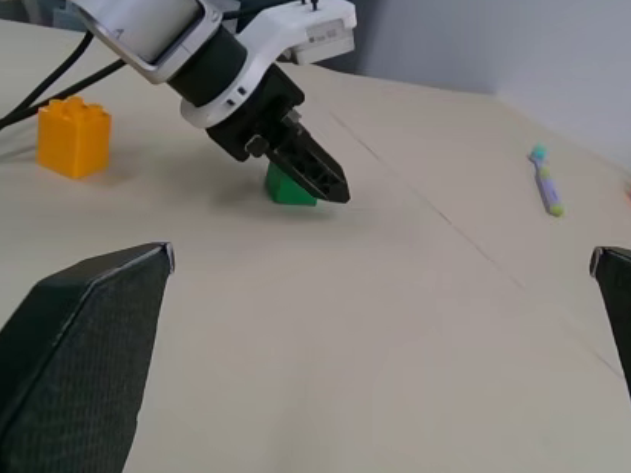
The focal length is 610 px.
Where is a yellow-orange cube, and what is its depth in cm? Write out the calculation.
Pixel: (74, 137)
Edge pixels: (74, 95), (74, 178)
Apparent span = 178 - 95 = 83 px
Physical span ≈ 4.9 cm
Distance = focal length · physical span / apparent span = 610 · 4.9 / 83 = 36.0 cm
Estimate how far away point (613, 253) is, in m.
0.095
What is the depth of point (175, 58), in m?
0.323
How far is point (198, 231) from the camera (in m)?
0.350
